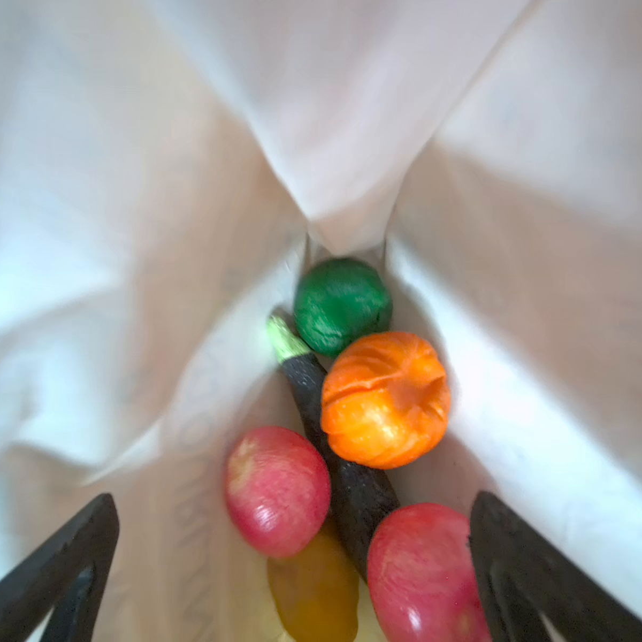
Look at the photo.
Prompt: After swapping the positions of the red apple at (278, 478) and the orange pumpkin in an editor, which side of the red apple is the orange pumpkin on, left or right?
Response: left

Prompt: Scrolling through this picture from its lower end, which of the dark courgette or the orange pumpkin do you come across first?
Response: the dark courgette

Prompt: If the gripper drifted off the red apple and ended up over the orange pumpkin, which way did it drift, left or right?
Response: right

